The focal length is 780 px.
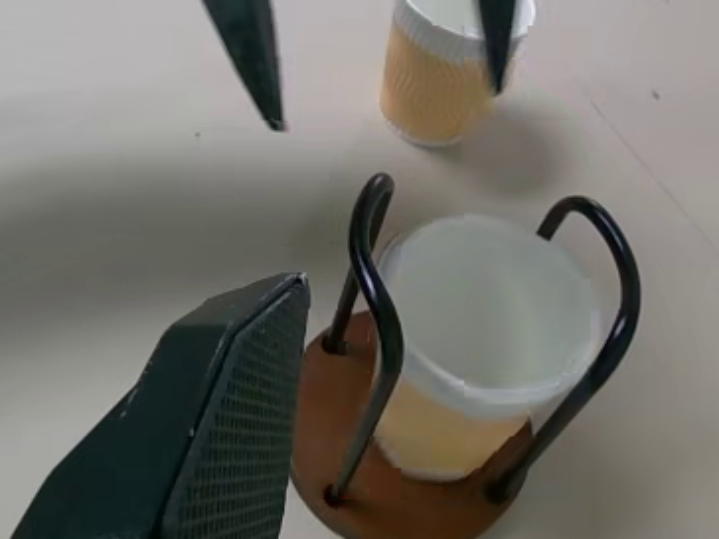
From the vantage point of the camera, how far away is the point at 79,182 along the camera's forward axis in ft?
1.207

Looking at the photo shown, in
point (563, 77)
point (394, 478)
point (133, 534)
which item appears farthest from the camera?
point (563, 77)

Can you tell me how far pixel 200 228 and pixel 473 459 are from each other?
164 millimetres

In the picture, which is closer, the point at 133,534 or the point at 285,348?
the point at 133,534

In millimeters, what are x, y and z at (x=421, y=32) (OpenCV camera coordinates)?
(29, -111, 358)

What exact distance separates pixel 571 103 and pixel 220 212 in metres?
0.233

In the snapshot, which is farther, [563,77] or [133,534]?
[563,77]

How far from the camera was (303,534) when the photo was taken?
0.294 metres

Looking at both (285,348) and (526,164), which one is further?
(526,164)

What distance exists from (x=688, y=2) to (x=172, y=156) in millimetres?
420

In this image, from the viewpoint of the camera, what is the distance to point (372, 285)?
210 mm

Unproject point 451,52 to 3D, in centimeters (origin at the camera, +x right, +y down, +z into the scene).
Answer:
(4.4, -10.3, 36.1)

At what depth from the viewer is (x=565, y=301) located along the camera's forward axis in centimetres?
25.4

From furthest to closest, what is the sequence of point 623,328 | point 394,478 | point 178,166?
1. point 178,166
2. point 394,478
3. point 623,328

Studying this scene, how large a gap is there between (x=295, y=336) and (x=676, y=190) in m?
0.400

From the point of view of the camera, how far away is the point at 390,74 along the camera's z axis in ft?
1.302

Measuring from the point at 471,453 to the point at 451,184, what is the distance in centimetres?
17.5

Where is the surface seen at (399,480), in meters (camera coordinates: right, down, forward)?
(0.016, 0.080, 0.303)

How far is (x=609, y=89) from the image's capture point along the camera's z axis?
48.6 cm

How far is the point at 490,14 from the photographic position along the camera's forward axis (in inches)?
8.11

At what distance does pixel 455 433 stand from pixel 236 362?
0.630 ft

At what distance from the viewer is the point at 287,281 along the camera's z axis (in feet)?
0.334

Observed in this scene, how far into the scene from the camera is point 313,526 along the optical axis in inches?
11.66
